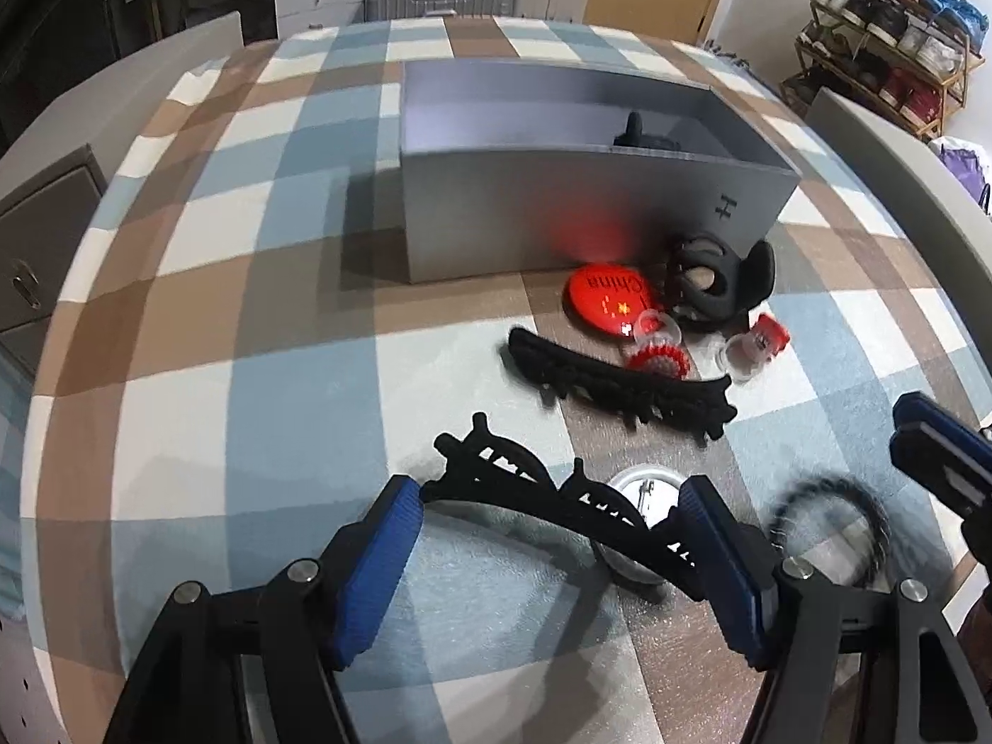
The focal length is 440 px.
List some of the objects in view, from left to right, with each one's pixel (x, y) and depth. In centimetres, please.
- gray box: [506, 166]; 13.6 cm
- red round badge: [609, 298]; 17.9 cm

